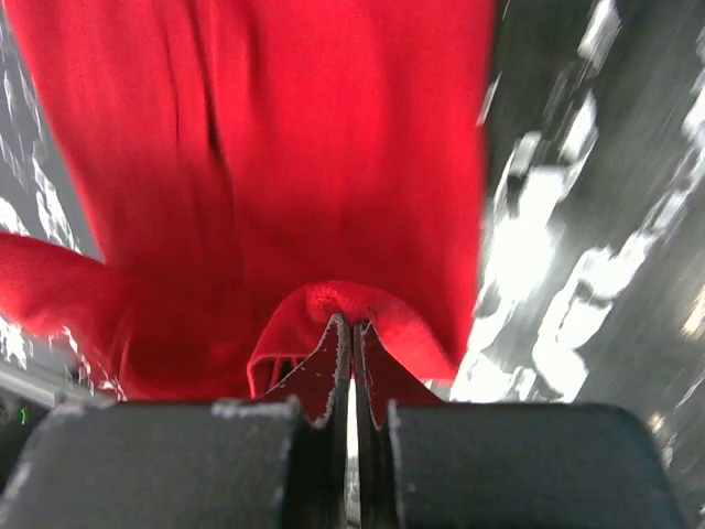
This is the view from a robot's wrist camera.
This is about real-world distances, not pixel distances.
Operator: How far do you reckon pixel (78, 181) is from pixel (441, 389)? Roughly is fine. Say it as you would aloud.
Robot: twenty-five centimetres
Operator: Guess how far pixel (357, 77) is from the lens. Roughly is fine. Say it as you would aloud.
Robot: eighteen centimetres
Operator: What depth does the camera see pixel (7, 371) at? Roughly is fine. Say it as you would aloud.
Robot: forty-five centimetres
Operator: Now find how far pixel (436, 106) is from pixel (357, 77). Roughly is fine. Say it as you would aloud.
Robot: three centimetres
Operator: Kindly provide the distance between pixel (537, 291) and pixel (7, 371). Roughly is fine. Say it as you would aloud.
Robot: fifty-three centimetres
